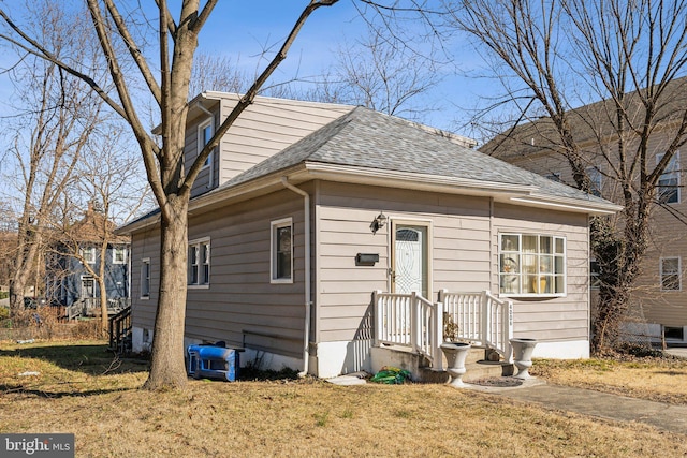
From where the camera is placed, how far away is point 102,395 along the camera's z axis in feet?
26.1

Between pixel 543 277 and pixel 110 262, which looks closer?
pixel 543 277

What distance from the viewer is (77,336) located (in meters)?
22.6

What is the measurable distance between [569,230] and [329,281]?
6204mm

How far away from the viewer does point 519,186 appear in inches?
435

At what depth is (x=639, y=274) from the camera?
14.7 m

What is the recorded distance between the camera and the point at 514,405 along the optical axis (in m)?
7.44

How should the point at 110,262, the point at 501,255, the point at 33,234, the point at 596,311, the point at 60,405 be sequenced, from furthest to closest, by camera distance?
the point at 110,262
the point at 33,234
the point at 596,311
the point at 501,255
the point at 60,405

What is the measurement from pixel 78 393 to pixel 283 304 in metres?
3.40

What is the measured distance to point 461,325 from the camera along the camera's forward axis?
10.2 meters

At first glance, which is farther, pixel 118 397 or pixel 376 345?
pixel 376 345

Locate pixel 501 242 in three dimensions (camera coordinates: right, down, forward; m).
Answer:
(3.07, 0.27, 11.94)

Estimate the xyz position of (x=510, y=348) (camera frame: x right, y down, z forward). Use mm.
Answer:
(2652, 1893, 9773)

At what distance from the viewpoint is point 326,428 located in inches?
242

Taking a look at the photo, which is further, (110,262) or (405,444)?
(110,262)

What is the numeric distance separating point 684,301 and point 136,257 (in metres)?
16.6

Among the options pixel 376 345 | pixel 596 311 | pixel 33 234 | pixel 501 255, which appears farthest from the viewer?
pixel 33 234

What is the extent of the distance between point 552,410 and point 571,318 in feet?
20.2

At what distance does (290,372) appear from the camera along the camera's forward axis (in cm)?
994

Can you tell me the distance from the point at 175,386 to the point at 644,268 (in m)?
12.3

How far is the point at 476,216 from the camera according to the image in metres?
11.4

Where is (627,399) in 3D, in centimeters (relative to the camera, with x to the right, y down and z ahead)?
(376, 226, 814)

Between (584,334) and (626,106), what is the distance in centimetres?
757
